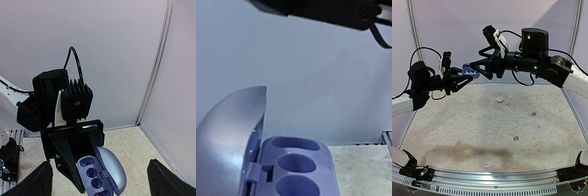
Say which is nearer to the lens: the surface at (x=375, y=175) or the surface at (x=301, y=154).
surface at (x=301, y=154)
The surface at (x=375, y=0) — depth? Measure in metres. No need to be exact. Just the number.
0.15
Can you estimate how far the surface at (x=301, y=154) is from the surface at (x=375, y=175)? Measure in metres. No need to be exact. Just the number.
0.64
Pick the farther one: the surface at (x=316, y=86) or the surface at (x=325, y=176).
surface at (x=316, y=86)
